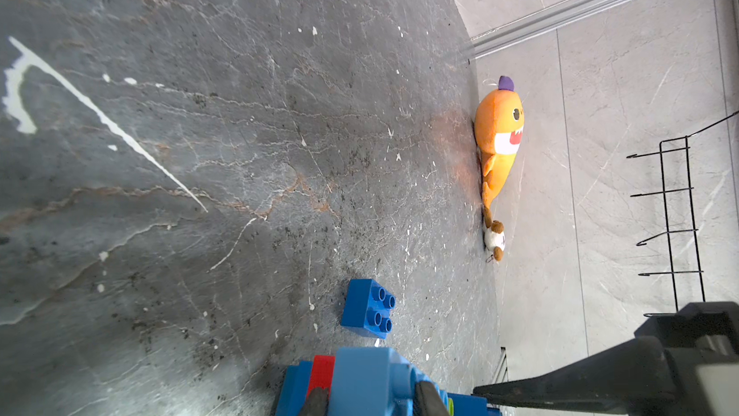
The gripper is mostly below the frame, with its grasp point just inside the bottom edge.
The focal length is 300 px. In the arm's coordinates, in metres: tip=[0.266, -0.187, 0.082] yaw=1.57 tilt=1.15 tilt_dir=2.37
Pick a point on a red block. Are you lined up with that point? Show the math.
Red block: pixel (325, 361)
Where the gripper would land if it went straight down: (370, 405)
Offset right in the picture ≈ 0.014 m, after correcting for the viewing angle (in raw pixels, the point is left of the landing spot)
Offset up in the picture ≈ 0.008 m
Picture right, in the arm's axes = (cos(yaw), sin(yaw)) = (cos(1.57), sin(1.57)) = (0.001, 1.000)
Picture up, in the arm's axes = (-sin(yaw), cos(yaw)) = (-1.000, 0.001)
Move = offset right × picture right + offset up × picture up = 0.014 × (0.001, 1.000) + 0.008 × (-1.000, 0.001) = (-0.008, 0.014) m
Target = tip + move = (0.266, -0.187) + (-0.008, 0.014) = (0.258, -0.173) m
Length of the move = √((-0.008)² + 0.014²) = 0.016 m
Lined up (within 0.02 m)? 0.016 < 0.02, so yes
